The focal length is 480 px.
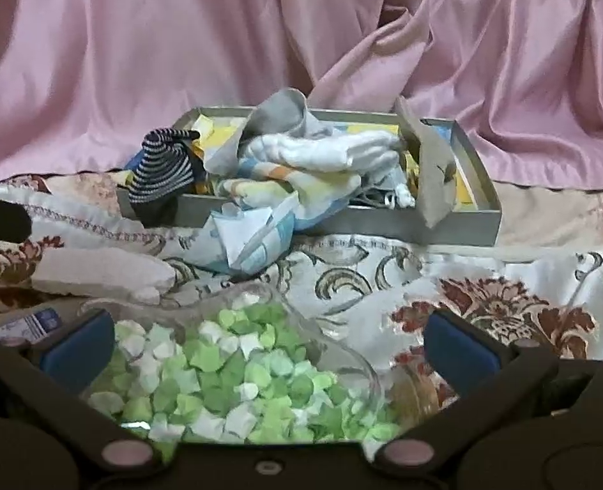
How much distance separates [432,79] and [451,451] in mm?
631

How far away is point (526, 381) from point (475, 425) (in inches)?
0.72

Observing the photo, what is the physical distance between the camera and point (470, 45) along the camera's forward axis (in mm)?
609

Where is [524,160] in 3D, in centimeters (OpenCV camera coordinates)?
(29.8, -11.1, 58.3)

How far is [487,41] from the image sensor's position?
23.35 inches

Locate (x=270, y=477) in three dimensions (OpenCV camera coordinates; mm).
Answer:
(-4, 31, 57)

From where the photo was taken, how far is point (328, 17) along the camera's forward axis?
562 mm

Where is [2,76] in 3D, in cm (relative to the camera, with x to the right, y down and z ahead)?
(-38.9, -21.8, 50.6)

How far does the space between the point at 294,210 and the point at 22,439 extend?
0.30 meters

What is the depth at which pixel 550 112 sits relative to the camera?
0.58 m

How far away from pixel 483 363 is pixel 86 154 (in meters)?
0.60

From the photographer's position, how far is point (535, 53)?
1.825 ft

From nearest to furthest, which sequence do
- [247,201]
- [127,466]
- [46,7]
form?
[127,466], [247,201], [46,7]

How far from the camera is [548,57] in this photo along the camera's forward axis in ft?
1.80

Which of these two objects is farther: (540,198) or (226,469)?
(540,198)

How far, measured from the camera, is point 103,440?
0.06 m

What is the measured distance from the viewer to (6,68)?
51.0 centimetres

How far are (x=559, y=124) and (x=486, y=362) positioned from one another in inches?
24.07

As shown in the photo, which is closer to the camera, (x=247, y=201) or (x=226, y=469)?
(x=226, y=469)

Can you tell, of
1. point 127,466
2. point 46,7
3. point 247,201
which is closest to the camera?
point 127,466

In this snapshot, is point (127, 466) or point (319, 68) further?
point (319, 68)

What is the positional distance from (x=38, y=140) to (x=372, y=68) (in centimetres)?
45.1

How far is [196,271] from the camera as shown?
0.37 m
